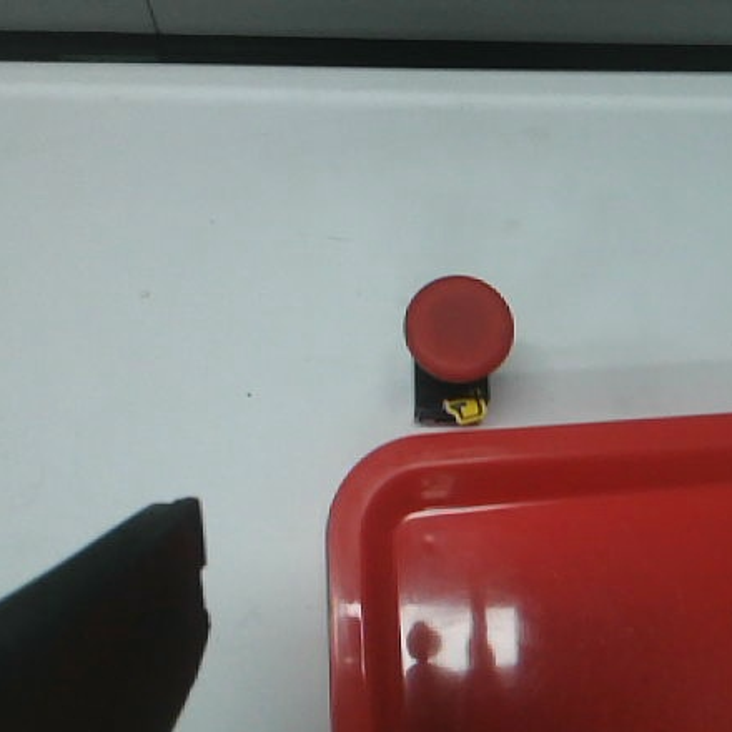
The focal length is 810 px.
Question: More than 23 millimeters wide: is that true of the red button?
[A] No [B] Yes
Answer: [B]

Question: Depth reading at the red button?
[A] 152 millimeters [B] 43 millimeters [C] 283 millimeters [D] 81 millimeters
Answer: [C]

